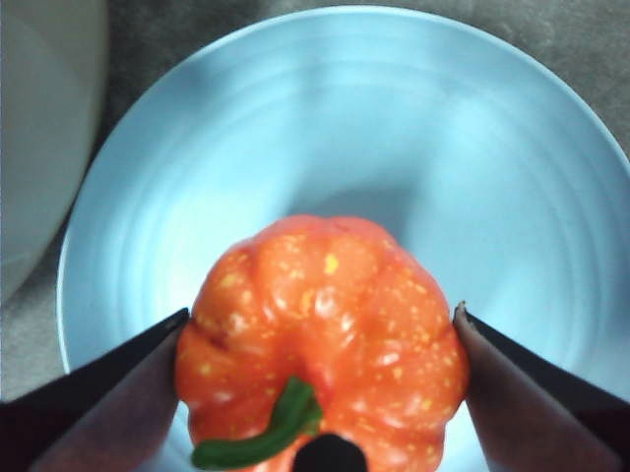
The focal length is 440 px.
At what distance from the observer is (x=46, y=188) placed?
135mm

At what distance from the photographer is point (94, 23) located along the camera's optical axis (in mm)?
138

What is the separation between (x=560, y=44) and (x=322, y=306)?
5.43 inches

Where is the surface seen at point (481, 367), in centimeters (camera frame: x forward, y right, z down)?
(11.0, 3.9, 3.3)

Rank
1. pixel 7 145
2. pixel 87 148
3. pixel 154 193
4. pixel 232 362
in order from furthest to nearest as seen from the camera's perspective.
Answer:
pixel 154 193 → pixel 87 148 → pixel 7 145 → pixel 232 362

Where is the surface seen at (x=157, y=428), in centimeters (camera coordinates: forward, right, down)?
(10.6, -3.9, 4.6)

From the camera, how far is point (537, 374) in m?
0.09

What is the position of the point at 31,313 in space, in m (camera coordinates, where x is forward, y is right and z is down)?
(0.185, -0.121, 0.033)

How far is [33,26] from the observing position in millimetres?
116

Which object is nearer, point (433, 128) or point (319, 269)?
point (319, 269)

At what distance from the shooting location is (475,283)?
168mm

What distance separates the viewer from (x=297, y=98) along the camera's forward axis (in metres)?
0.16

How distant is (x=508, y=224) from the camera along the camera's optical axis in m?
0.16

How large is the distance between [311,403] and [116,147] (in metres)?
0.11

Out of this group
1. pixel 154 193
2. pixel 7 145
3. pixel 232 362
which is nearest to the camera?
pixel 232 362

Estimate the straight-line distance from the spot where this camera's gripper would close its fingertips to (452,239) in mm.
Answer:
64

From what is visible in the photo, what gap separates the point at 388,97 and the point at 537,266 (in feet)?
0.27

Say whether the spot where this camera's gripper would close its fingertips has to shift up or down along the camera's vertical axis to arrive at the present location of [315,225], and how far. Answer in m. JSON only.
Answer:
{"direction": "up", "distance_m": 0.028}

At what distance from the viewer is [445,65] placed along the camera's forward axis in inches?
5.86

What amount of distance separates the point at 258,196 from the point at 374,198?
45mm

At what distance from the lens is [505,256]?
0.544ft

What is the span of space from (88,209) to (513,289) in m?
0.15

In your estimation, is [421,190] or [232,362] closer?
[232,362]

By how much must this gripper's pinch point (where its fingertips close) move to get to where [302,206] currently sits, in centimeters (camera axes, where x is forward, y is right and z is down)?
(3.8, -0.8, -3.7)

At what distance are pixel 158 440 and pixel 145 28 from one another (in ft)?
0.48

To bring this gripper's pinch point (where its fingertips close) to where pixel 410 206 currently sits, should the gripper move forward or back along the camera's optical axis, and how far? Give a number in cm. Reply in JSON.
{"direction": "forward", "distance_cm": 3.4}

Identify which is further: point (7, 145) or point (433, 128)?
point (433, 128)
